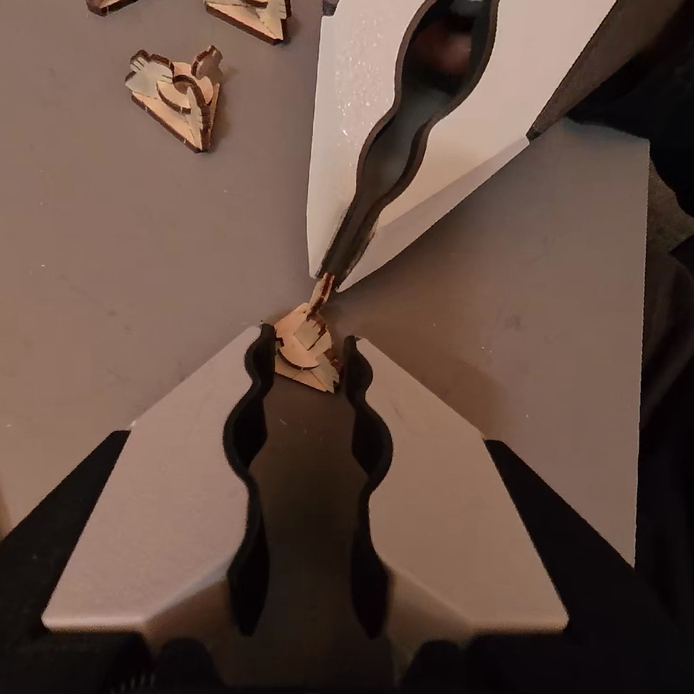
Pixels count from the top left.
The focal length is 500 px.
Prompt: The small wooden assembly at [307, 360] is how far from the camera? A rough figure will do.
Response: 15 centimeters.

Prompt: The grey table at [47, 244] is how far from the camera? A rough figure will do.
Response: 14 centimeters.

Prompt: The spot at [54, 553] is how far from the camera? A rough figure will do.
Response: 7 centimeters.

